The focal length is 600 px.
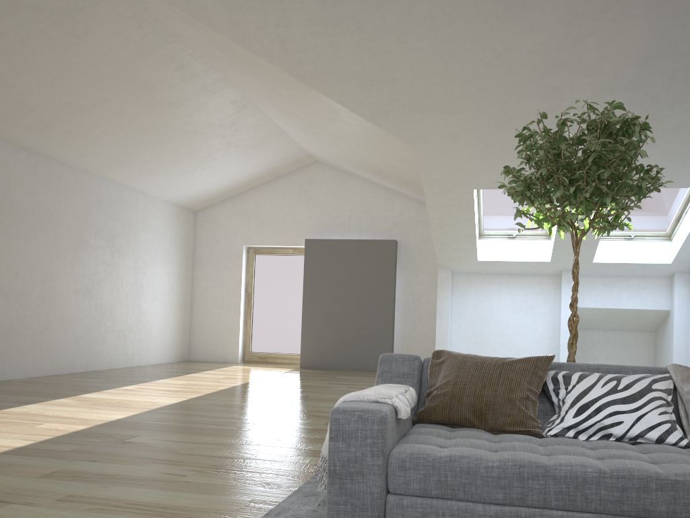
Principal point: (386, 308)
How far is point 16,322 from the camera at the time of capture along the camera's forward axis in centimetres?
713

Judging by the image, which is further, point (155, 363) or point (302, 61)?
point (155, 363)

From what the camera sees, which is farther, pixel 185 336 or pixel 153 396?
pixel 185 336

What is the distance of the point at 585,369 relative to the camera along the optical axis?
8.79 ft

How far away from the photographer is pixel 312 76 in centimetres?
579

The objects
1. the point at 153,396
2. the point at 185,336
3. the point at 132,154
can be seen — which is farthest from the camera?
the point at 185,336

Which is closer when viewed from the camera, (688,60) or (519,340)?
(688,60)

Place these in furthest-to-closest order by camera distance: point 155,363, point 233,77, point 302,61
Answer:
point 155,363, point 233,77, point 302,61

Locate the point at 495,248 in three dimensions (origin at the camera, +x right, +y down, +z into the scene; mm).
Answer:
(1619, -890, 8865)

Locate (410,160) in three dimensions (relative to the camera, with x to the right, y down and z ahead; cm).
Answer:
(30, -181, 732)

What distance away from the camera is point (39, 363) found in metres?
7.51

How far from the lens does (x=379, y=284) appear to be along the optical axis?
10132 millimetres

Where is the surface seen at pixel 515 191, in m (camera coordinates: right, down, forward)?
(0.67, -0.61, 3.10)

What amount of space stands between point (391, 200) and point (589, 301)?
3748 millimetres

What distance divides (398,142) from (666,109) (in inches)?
107

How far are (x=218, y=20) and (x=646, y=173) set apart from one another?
410cm

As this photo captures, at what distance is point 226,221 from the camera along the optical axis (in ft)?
36.2

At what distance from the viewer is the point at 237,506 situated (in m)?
2.65

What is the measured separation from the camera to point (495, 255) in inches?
349

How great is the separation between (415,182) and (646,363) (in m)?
4.71

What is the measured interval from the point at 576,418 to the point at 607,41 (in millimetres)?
3975

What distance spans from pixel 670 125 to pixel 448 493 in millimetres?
5278

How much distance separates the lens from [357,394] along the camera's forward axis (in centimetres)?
221
